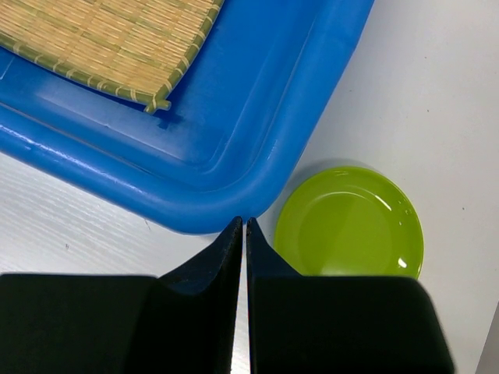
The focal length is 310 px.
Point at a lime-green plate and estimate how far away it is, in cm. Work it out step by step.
Location: (347, 222)
Endpoints: (278, 219), (418, 222)
Span in pixels = sqrt((418 - 278)^2 + (222 - 219)^2) = 140 px
Physical span ≈ 14.4 cm
Depth = focal length * physical span / span in pixels = 310 * 14.4 / 140 = 31.9 cm
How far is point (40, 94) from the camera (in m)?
0.283
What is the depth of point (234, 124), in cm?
30.5
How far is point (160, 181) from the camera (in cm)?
15.7
